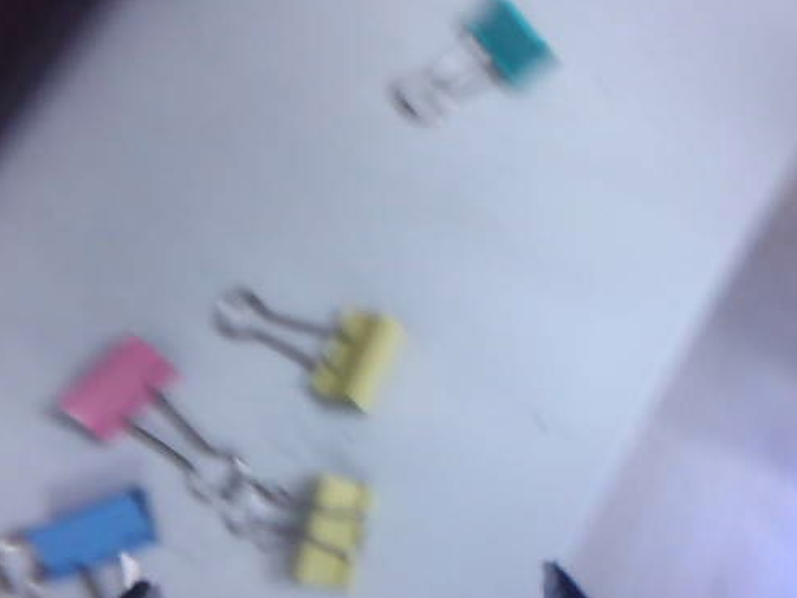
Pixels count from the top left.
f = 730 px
- Looking at this picture, how long is the yellow clip @ (327, 558)? Tell me briefly.
- Around 27 mm, longest side.
